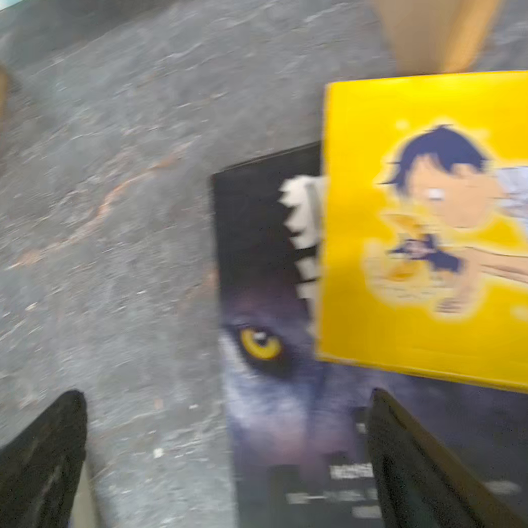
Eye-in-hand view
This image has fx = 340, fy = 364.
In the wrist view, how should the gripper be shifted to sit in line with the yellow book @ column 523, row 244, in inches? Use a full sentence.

Pointing the fingers straight at the yellow book @ column 523, row 244 calls for a shift of 5.4 inches to the right and 0.4 inches up.

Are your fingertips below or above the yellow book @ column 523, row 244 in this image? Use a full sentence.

In the image, the fingertips are below the yellow book @ column 523, row 244.

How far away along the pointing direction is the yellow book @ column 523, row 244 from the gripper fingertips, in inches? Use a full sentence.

The yellow book @ column 523, row 244 lies ahead of the gripper tips, along the gripper axis, by 2.7 inches.

